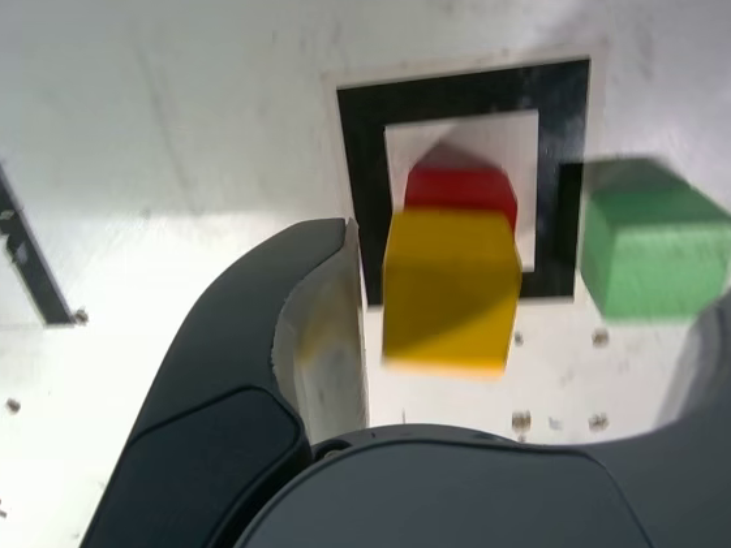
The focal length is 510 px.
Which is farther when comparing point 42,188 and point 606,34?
point 42,188

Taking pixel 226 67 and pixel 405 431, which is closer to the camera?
pixel 405 431

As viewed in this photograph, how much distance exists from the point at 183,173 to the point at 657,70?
19.9 cm

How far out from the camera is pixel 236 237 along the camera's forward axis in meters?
0.244

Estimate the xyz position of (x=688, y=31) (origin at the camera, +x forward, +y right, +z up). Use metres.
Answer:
(0.183, 0.115, 0.087)

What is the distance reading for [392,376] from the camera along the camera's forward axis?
0.274 m

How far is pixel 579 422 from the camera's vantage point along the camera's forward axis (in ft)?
0.898

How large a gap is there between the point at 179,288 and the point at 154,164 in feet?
0.217

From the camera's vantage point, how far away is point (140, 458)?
0.213ft

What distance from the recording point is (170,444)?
2.61 inches

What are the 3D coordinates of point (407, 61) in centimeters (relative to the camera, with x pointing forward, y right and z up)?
(19.8, 1.6, 8.3)

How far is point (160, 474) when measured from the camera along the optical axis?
6.3 cm

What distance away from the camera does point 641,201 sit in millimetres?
200

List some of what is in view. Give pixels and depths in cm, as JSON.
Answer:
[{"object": "yellow cube", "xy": [451, 287], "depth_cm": 15.2}, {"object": "green cube", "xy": [654, 251], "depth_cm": 18.2}, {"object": "red cube", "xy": [461, 188], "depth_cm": 19.2}]

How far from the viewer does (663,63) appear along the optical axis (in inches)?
7.41

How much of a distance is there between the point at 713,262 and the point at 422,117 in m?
0.119

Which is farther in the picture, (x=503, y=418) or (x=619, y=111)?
(x=503, y=418)

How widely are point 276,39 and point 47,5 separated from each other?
0.097 m
